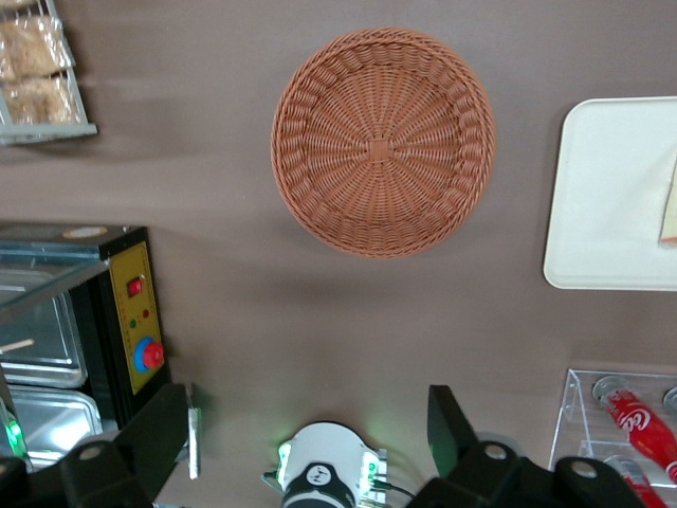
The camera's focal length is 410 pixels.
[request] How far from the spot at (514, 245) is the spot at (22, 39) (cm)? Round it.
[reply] 75 centimetres
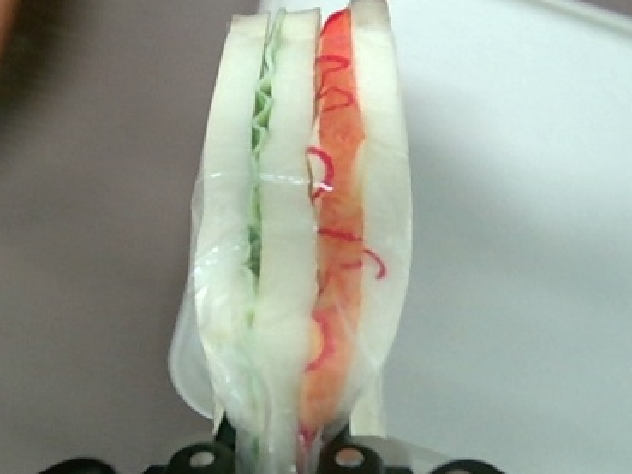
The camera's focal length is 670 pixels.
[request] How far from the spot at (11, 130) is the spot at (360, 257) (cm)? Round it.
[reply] 28 centimetres
